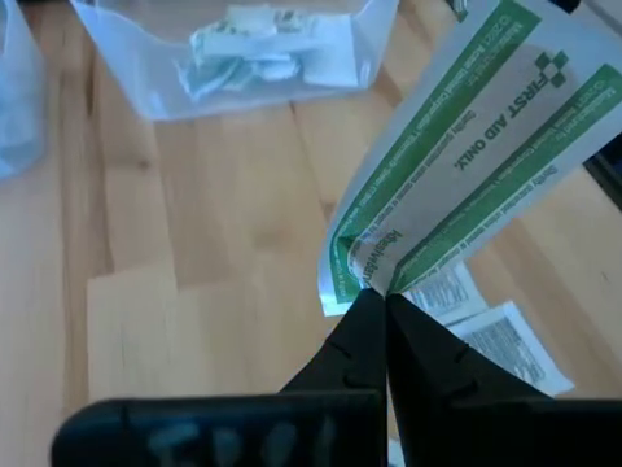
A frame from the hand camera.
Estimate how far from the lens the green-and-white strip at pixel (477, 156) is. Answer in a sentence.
The camera is separated from the green-and-white strip at pixel (477, 156) by 9.0 cm.
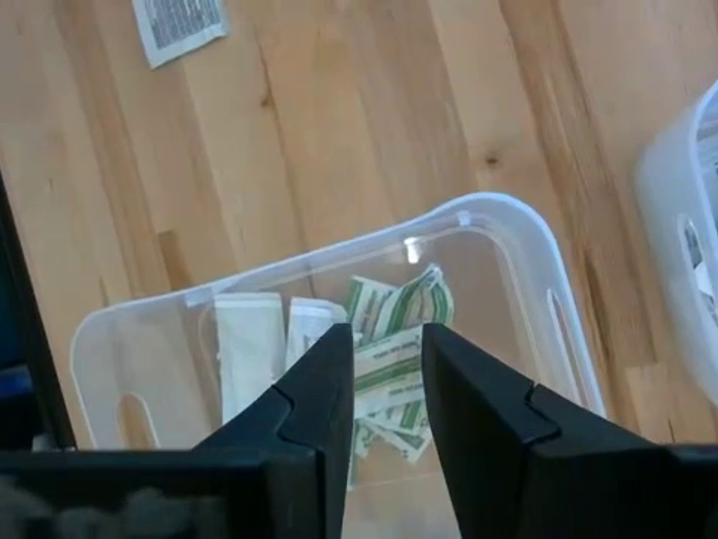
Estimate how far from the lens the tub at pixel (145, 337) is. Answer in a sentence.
The camera is separated from the tub at pixel (145, 337) by 28.4 cm.
